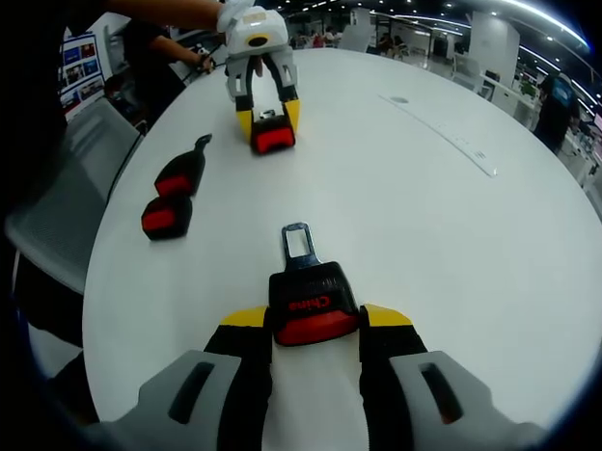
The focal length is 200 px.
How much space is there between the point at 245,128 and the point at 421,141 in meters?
0.250

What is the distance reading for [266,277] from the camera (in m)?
0.148

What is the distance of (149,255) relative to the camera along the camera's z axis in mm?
170

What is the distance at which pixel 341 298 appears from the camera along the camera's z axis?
0.355ft

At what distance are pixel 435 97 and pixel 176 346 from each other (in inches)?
27.27

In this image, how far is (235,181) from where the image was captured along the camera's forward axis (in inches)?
8.70

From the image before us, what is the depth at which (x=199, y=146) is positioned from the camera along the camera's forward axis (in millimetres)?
280

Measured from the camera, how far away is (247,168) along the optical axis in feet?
0.768

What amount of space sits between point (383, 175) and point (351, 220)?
73 mm

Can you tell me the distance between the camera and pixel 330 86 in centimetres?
42.1

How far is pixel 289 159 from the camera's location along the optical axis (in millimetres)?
234

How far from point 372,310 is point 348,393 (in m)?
0.060

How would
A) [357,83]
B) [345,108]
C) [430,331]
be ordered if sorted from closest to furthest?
[430,331] < [345,108] < [357,83]

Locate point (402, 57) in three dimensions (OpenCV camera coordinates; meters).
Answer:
(2.281, -3.832, 3.009)

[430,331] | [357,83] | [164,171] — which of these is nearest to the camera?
[430,331]

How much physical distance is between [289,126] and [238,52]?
125 mm

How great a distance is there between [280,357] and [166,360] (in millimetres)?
95

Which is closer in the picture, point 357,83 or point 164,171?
point 164,171

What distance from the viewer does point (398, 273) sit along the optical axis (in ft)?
0.448

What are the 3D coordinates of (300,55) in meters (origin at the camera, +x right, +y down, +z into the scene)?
(-0.014, -1.075, 0.961)

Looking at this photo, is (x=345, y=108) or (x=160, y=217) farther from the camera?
(x=345, y=108)

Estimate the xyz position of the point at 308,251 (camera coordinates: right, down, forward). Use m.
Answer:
(0.005, 0.019, 0.154)
